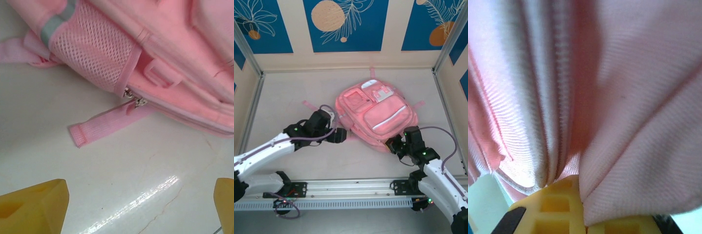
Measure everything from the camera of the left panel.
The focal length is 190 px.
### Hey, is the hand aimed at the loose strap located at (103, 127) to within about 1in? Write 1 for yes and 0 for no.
0

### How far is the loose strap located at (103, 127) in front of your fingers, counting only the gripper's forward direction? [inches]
5.6in or so.

